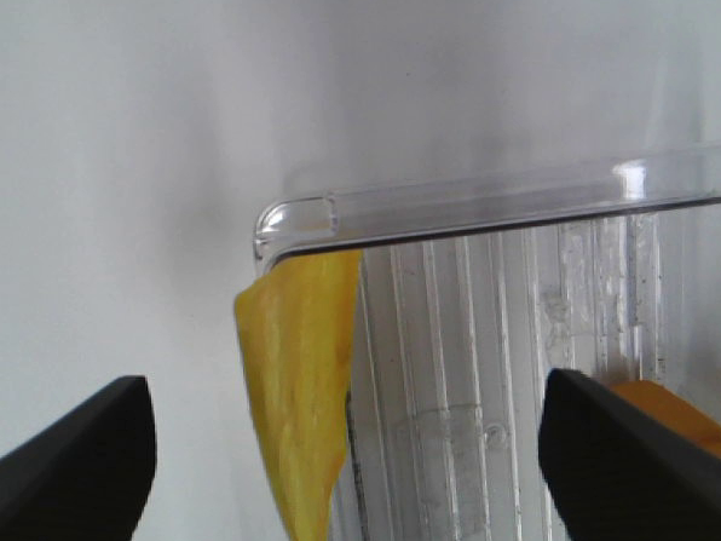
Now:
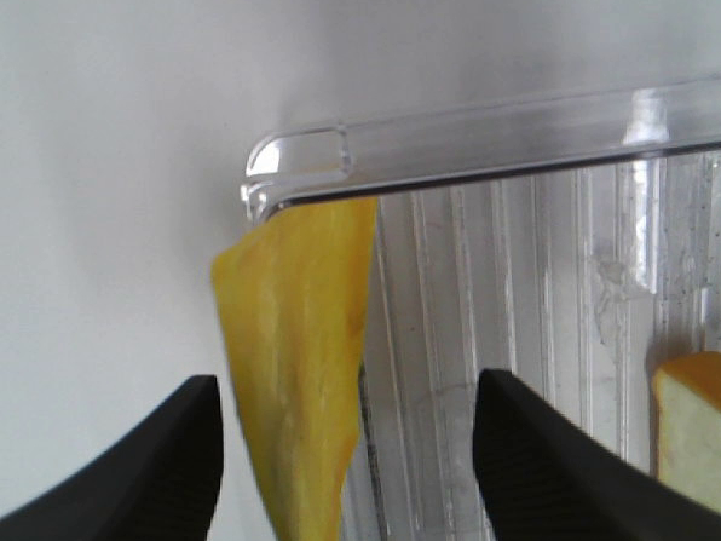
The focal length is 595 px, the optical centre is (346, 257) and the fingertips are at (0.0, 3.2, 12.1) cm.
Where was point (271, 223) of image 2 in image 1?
[276, 270]
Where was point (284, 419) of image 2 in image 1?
[284, 425]
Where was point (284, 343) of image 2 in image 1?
[284, 367]
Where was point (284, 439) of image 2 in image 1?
[284, 441]
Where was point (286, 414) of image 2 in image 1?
[285, 422]
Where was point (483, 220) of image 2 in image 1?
[449, 269]
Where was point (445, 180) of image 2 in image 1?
[418, 237]
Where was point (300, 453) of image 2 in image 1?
[296, 456]
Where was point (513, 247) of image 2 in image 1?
[474, 291]
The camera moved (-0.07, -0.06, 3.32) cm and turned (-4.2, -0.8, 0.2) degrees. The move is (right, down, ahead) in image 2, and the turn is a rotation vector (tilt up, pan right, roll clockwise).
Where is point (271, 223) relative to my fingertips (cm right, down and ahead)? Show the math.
In image 1: (276, 270)
Lens distortion: small, but the parallax is too slight for a reliable depth
Depth by eye: about 10.6 cm
Right of the camera = (x - centre x) * depth / focal length = (271 - 346) * 10.6 / 595 = -1.3 cm
Down from the camera = (y - centre y) * depth / focal length = (223 - 257) * 10.6 / 595 = -0.6 cm
From the fingertips = (right, down, depth) - fingertips = (-1.3, -0.6, 10.6) - (0.0, 3.2, 12.1) = (-1.3, -3.8, -1.5) cm
Between the fingers? no
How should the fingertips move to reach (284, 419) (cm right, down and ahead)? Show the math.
In image 1: (284, 425)
Lens distortion: small
Corrected for the turn = (284, 425) rotated by (4.2, 0.8, -0.2) degrees = (294, 379)
Disparity in y = 379 - 419 = -40 px
Pixels from centre = 379 - 257 = 122 px
Depth = (focal length * move down - pixels from centre * move ahead) / disparity = (595 * (-0.06) - 122 * 3.32) / (-40) = (-35.7 - 405.04) / (-40) = -440.74 / (-40) = 11.0 cm
Right of the camera = (x - centre x) * depth / focal length = (284 - 346) * 11.0 / 595 = -1.1 cm
Down from the camera = (y - centre y) * depth / focal length = (419 - 257) * 11.0 / 595 = 3.0 cm
From the fingertips = (right, down, depth) - fingertips = (-1.1, 3.0, 11.0) - (0.0, 3.2, 12.1) = (-1.1, -0.2, -1.1) cm
Between the fingers? yes
